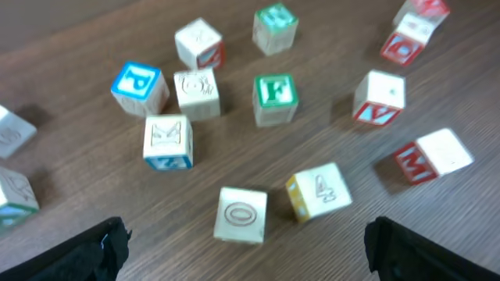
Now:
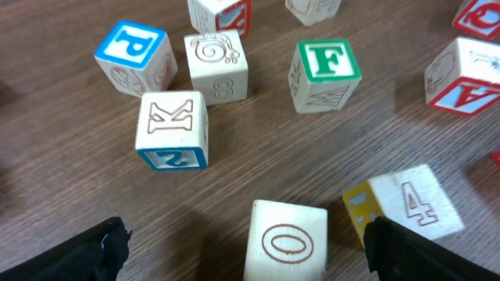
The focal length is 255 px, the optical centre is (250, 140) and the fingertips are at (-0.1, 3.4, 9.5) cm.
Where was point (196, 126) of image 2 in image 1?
[183, 140]
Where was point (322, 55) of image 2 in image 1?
[271, 87]
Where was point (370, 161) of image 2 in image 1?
[308, 160]
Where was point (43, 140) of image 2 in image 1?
[73, 150]
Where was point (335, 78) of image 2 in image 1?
[279, 104]
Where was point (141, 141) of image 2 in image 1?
[146, 151]
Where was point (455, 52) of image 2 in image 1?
[367, 83]
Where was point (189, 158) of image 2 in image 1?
[179, 161]
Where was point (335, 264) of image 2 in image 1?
[278, 230]
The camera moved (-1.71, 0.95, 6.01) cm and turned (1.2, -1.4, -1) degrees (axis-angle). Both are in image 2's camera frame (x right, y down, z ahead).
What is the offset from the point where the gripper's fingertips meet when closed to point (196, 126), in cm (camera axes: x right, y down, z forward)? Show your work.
In image 1: (183, 140)
Lens distortion: small
Without the rotation = (183, 140) rotated by (-1.2, 1.4, 1) degrees = (190, 144)
Disparity in y = 144 − 126 = 18 px
Pixels from centre = 144 − 140 = 4 px
Depth = (focal length × move down − pixels from centre × move ahead) / disparity = (255 × 0.95 − 4 × 6.01) / 18 = (242.25 − 24.04) / 18 = 218.21 / 18 = 12.1 cm
Right of the camera = (x − centre x) × depth / focal length = (196 − 250) × 12.1 / 255 = -2.6 cm
Down from the camera = (y − centre y) × depth / focal length = (126 − 140) × 12.1 / 255 = -0.7 cm
From the fingertips = (right, down, depth) − fingertips = (-2.6, -0.7, 12.1) − (-0.1, 3.4, 9.5) = (-2.5, -4.1, 2.6) cm
Would closing now pinch that exact spot? no
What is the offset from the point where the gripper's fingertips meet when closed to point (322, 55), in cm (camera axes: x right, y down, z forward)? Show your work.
In image 1: (271, 87)
Lens distortion: small
Without the rotation = (271, 87) rotated by (-1.2, 1.4, 1) degrees = (278, 93)
Disparity in x = 278 − 322 = -44 px
Pixels from centre = 278 − 250 = 28 px
Depth = (focal length × move right − pixels from centre × move ahead) / disparity = (255 × (-1.71) − 28 × 6.01) / (-44) = (-436.05 − 168.28) / (-44) = -604.33 / (-44) = 13.7 cm
Right of the camera = (x − centre x) × depth / focal length = (322 − 250) × 13.7 / 255 = 3.9 cm
Down from the camera = (y − centre y) × depth / focal length = (55 − 140) × 13.7 / 255 = -4.6 cm
From the fingertips = (right, down, depth) − fingertips = (3.9, -4.6, 13.7) − (-0.1, 3.4, 9.5) = (4.0, -8.0, 4.2) cm
Would closing now pinch that exact spot? no
